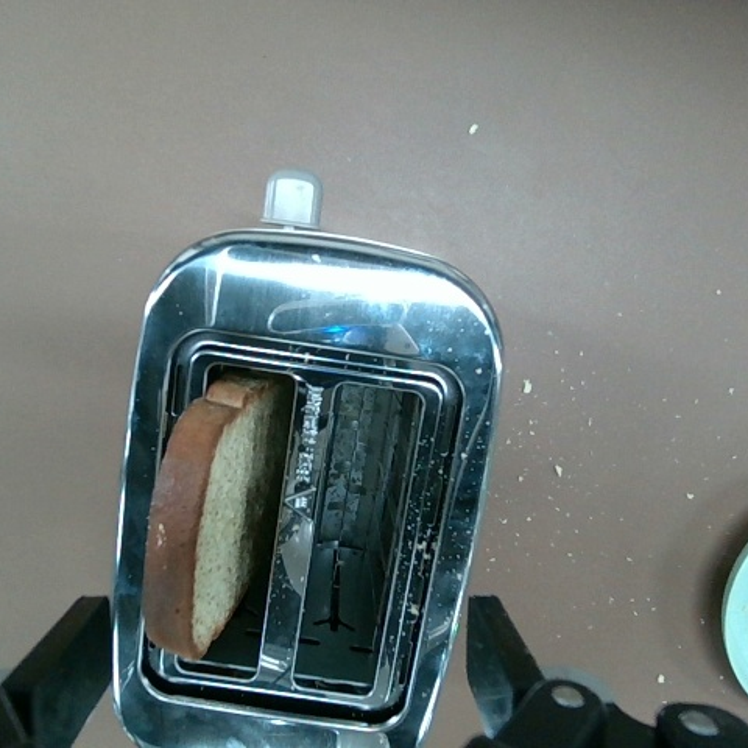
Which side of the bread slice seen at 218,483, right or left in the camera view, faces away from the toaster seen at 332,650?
Left

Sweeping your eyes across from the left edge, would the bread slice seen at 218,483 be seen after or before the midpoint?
Before

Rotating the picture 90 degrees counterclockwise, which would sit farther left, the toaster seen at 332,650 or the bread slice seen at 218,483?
The bread slice

